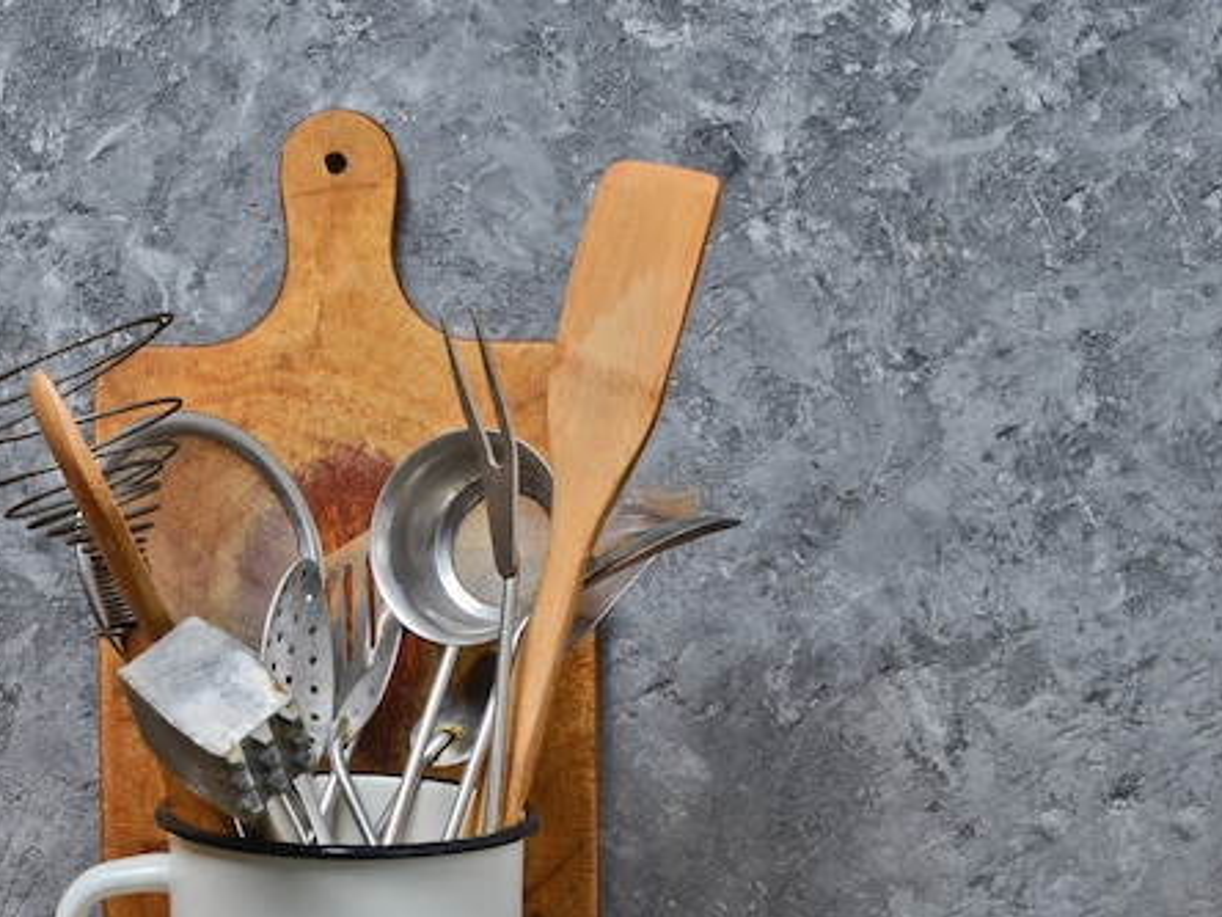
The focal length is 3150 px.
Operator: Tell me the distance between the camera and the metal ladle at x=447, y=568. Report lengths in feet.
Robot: 3.9
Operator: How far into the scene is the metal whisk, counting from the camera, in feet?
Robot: 3.7
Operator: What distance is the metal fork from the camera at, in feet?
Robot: 3.6
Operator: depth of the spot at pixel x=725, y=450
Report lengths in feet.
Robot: 4.0
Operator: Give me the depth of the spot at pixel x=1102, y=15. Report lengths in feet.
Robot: 4.0
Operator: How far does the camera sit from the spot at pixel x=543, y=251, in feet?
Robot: 4.0
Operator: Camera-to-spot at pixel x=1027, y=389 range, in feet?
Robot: 4.1
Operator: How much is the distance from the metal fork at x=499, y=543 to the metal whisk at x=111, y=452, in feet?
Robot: 0.5
